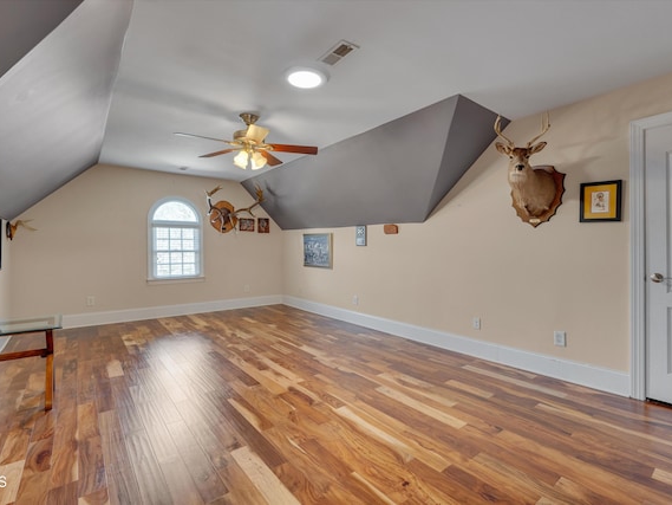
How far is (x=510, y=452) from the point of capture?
206cm

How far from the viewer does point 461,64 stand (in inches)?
95.0

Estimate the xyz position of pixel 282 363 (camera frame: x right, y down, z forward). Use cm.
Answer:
(-56, 118, 369)

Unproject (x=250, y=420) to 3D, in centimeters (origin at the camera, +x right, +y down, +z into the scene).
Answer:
(-61, 121, 250)

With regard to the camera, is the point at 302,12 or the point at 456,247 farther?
the point at 456,247

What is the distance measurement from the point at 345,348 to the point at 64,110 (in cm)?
349

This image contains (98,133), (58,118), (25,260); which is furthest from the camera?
(25,260)

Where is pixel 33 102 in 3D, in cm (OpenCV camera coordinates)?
(-186, -93, 219)

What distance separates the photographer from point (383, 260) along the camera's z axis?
200 inches

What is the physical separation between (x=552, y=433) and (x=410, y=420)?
3.05 ft

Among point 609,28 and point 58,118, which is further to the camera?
point 58,118

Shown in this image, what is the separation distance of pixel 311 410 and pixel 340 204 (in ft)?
11.3

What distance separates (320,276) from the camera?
638 centimetres

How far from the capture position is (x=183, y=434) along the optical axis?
233 centimetres

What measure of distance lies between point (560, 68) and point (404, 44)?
1.20m

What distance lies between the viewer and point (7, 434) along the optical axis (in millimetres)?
2354

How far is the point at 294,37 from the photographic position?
83.8 inches

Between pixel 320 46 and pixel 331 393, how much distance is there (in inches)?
103

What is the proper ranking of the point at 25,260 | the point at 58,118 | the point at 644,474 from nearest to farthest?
the point at 644,474, the point at 58,118, the point at 25,260

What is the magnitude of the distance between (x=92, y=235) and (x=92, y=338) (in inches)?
68.9

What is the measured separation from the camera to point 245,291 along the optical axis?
23.1ft

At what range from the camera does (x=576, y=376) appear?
9.93ft

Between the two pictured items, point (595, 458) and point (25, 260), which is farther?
point (25, 260)
